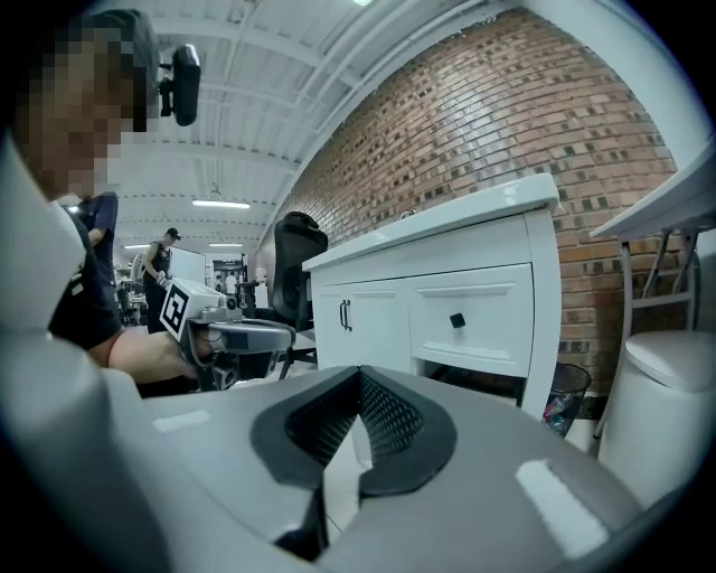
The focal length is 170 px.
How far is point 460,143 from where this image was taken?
625 millimetres

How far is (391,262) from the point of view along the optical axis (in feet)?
1.61

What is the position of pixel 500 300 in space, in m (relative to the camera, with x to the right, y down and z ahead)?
(0.269, 0.031, 0.266)

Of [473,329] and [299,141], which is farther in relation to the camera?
[299,141]

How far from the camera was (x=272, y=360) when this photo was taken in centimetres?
21.3

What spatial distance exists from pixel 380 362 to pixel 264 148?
10.582 ft

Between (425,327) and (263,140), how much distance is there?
3134 mm

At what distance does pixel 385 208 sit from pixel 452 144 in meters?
0.55

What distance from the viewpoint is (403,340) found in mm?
475

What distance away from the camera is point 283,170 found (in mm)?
2409

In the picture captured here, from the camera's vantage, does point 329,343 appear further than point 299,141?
No

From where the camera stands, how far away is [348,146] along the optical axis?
133.9 centimetres

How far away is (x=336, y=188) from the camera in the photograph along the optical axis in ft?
5.03

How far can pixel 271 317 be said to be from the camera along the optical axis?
103.1 centimetres

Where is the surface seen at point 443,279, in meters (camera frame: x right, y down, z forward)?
(0.193, -0.011, 0.363)

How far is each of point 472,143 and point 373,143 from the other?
797 mm

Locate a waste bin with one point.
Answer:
(565, 412)

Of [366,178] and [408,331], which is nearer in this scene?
[408,331]
